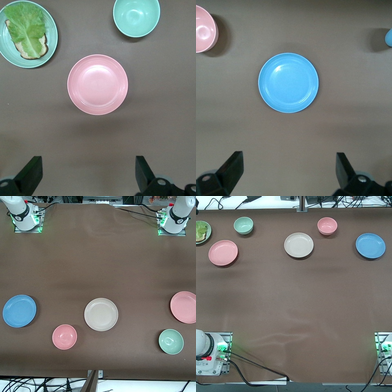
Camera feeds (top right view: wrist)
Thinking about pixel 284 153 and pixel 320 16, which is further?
pixel 284 153

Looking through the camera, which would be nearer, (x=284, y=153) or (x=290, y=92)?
(x=290, y=92)

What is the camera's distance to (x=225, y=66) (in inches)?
21.65

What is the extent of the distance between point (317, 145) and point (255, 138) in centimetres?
22.9

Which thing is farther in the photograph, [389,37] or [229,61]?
[229,61]

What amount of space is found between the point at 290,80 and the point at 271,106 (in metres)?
0.11

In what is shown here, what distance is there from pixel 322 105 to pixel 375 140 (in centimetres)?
23.6

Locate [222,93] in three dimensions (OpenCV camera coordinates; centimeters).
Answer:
(-25.0, -1.5, 56.4)

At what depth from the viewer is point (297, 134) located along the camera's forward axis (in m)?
0.57

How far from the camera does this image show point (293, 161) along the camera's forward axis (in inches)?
23.24

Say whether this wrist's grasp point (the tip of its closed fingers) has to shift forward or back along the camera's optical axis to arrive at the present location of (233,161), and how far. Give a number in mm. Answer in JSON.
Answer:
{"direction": "back", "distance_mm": 33}

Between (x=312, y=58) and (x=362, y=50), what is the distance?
0.17m

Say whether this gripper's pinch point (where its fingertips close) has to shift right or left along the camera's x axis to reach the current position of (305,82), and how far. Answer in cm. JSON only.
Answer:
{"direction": "right", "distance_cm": 4.3}

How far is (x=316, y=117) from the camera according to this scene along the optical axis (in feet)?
1.84

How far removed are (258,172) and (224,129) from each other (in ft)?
0.68

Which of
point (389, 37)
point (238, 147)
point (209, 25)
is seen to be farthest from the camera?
point (238, 147)

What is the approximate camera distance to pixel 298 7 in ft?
1.67

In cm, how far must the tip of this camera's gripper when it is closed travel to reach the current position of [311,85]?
38.9

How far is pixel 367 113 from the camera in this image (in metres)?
0.55

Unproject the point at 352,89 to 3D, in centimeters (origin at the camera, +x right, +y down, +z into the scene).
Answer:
(20.4, -2.9, 54.1)

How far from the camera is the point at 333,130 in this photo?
0.56 metres

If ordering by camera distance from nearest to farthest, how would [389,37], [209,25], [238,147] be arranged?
[389,37] → [209,25] → [238,147]

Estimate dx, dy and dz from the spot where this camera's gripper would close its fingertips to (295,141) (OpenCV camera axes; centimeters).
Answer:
(0.9, 10.0, 41.4)

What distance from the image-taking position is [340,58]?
52.8 centimetres

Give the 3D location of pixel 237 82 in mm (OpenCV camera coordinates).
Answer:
(-194, -53, 556)

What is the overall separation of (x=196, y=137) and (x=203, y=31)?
0.37m

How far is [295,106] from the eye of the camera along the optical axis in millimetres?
545
